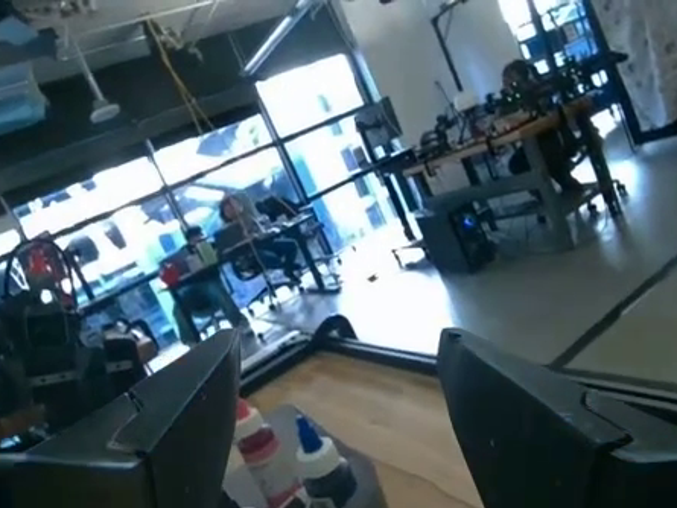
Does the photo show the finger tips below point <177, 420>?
no
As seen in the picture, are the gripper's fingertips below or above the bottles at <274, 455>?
above
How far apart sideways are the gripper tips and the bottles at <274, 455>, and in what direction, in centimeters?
left by 3.8
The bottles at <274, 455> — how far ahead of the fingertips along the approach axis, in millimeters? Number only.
260
